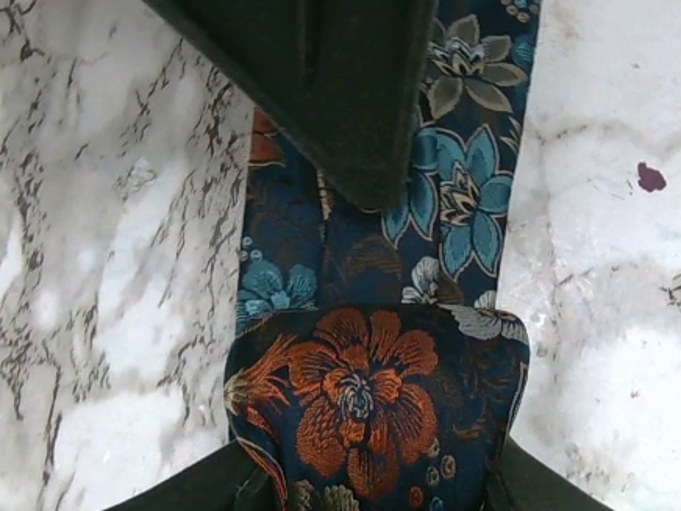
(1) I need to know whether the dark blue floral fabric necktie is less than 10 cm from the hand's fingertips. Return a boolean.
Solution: True
